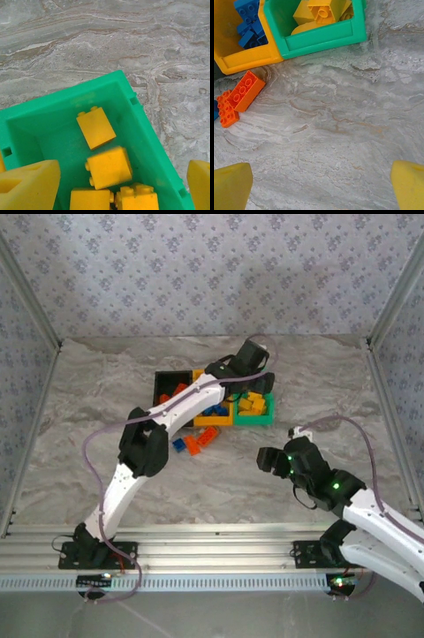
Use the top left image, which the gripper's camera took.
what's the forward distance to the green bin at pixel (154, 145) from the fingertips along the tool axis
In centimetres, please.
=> approximately 5.3 centimetres
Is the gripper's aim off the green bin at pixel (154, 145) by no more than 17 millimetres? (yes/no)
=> no
